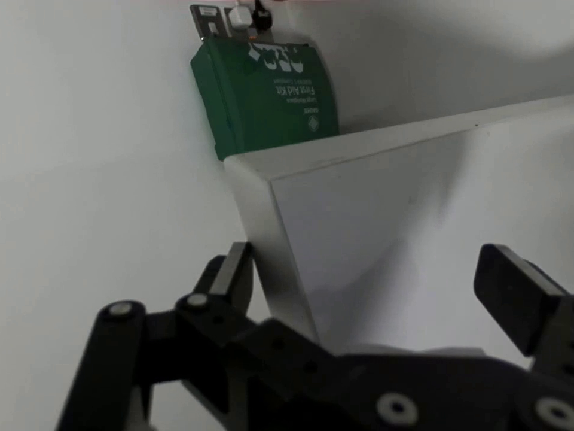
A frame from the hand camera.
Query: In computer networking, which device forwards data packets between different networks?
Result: A router
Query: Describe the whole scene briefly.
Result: Black gripper parts fill the lower part of the view, over pale surfaces. A large white object with a flat face sits in the middle, and a green first aid kit with white printing is beyond it, upside down in the view. A few small items lie near the top edge.
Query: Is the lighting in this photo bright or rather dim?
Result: Rather dim
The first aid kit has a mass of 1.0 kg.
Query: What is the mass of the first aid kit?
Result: 1.0 kg
Query: What distance is the green first-aid kit at (274, 96) from the camera at in millimetres?
Result: 899
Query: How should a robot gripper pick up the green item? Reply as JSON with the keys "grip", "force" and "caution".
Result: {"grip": "close the jaws on two opposite sides", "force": "gentle to moderate", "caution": "avoid bumping the white object beside it"}
